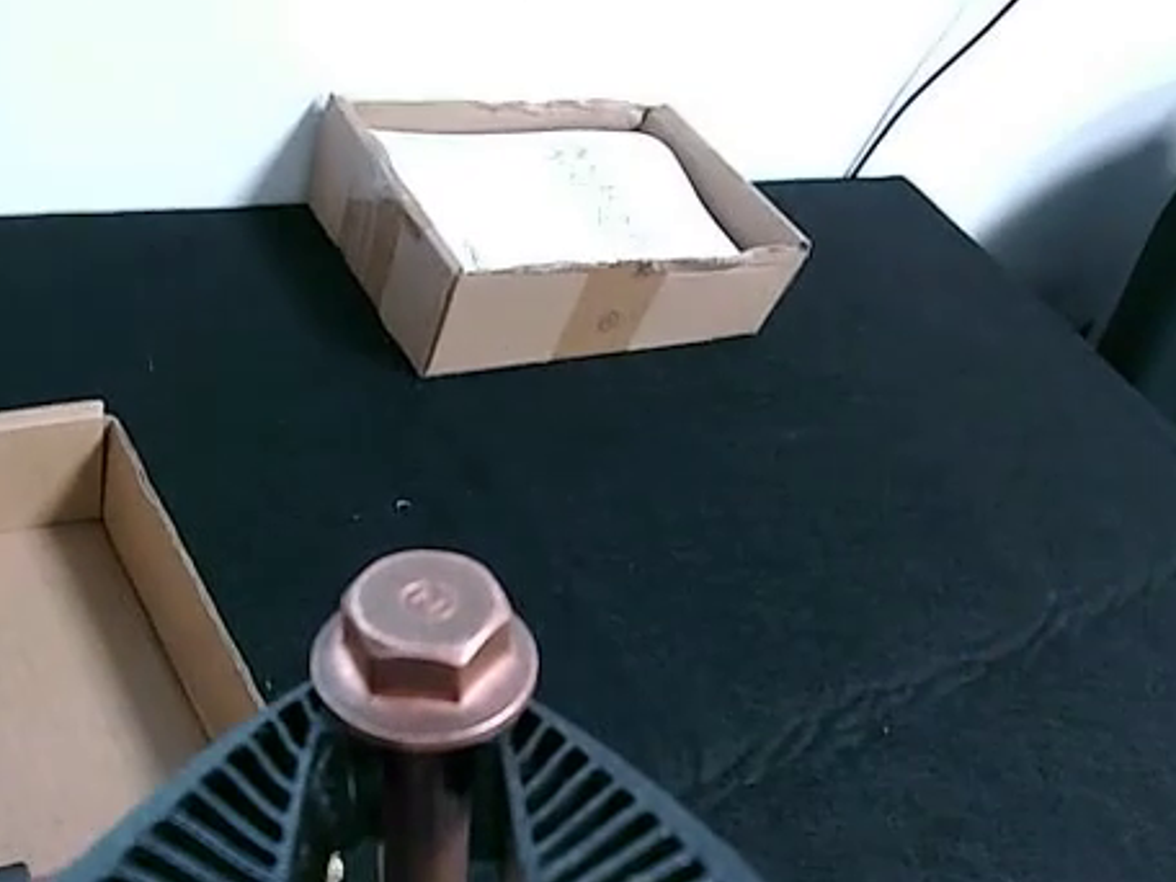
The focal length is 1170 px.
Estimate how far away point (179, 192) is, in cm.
43.3
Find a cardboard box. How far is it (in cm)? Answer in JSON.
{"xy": [457, 318], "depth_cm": 40.3}
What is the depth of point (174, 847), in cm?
9.8
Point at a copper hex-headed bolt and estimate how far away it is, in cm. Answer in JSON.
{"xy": [424, 664], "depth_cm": 10.8}
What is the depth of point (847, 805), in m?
0.363
